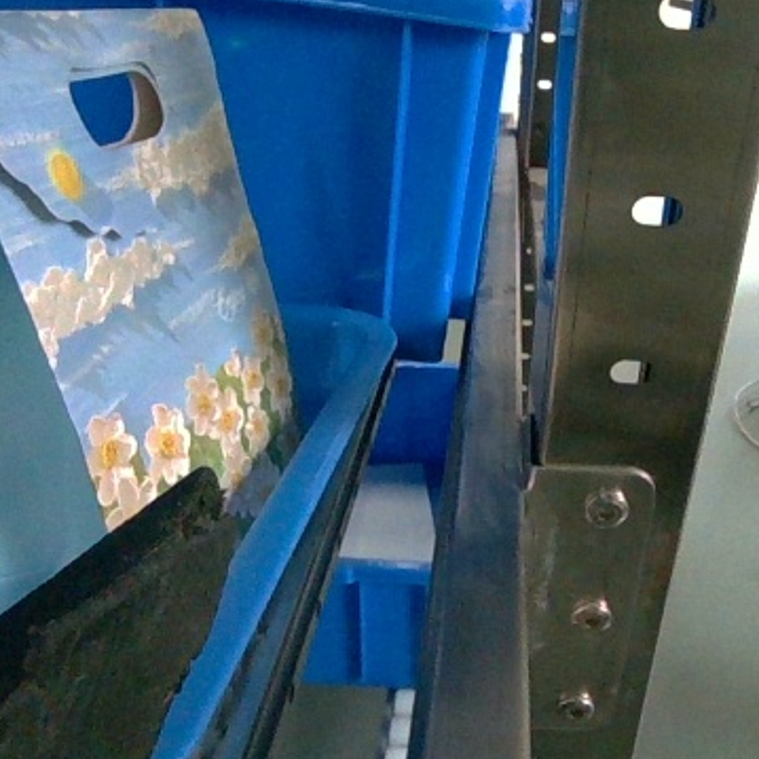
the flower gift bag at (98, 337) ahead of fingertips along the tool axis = 8 centimeters
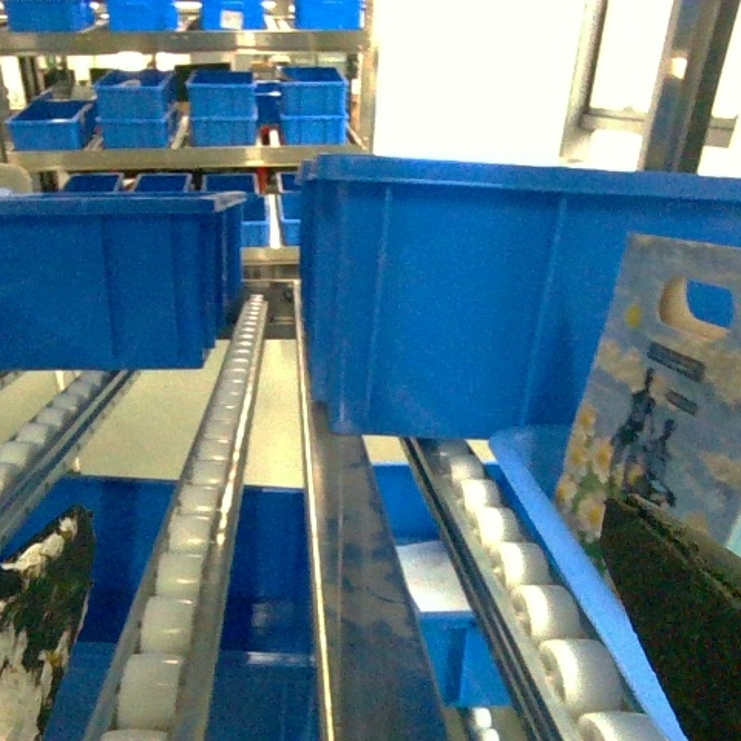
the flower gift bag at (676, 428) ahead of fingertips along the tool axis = 13 centimeters
